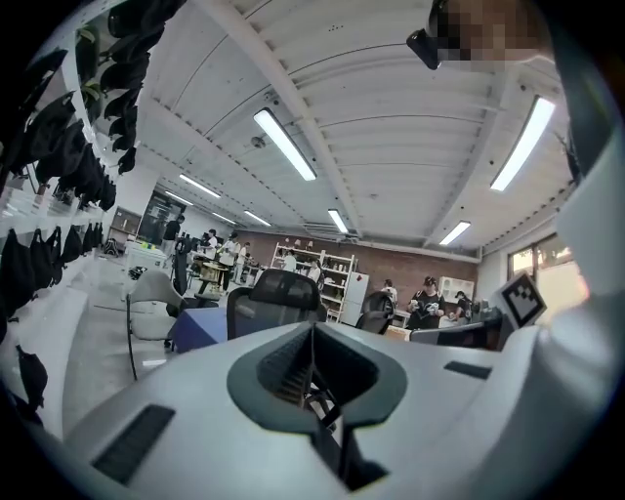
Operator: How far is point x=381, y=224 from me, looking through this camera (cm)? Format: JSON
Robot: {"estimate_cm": 382.2}
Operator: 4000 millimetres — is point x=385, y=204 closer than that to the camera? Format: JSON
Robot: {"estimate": true}
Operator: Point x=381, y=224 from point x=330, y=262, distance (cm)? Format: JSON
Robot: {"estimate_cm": 195.7}
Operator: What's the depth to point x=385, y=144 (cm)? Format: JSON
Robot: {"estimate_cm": 155.9}
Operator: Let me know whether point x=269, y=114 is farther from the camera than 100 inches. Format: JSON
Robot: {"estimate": false}
